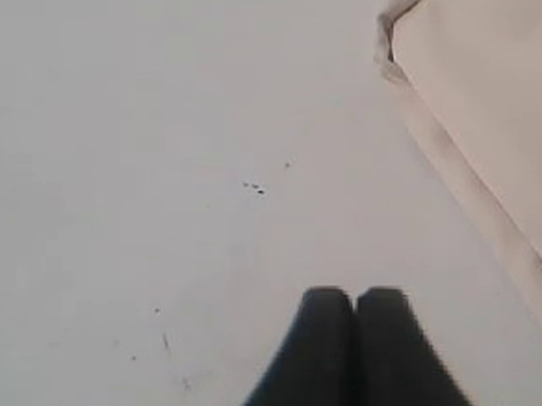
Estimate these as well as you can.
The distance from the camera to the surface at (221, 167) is 32 centimeters.
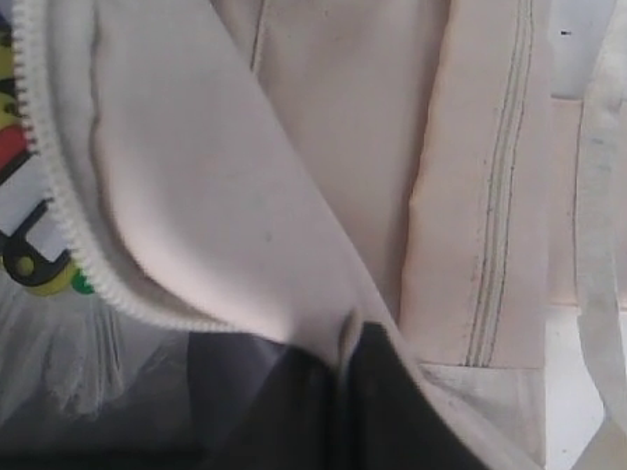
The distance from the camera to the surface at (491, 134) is 27 centimeters.
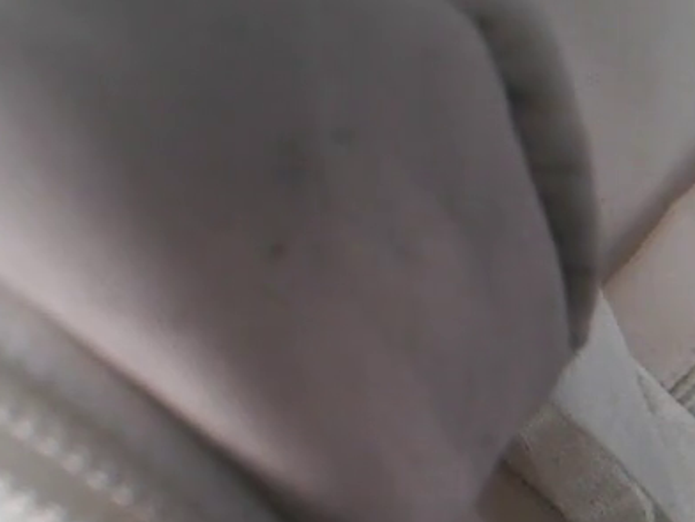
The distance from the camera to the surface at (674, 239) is 20 centimeters.
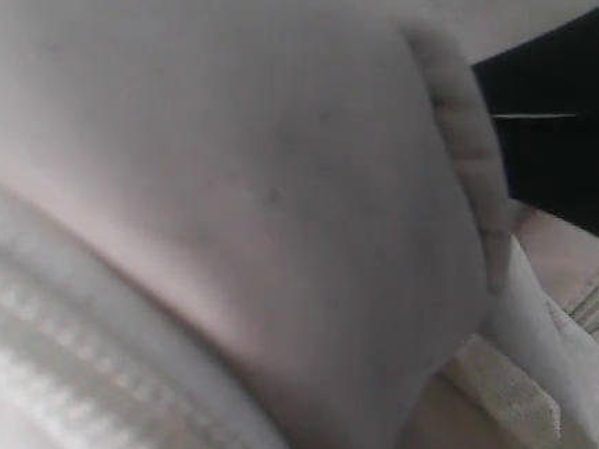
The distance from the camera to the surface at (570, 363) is 20 centimeters.
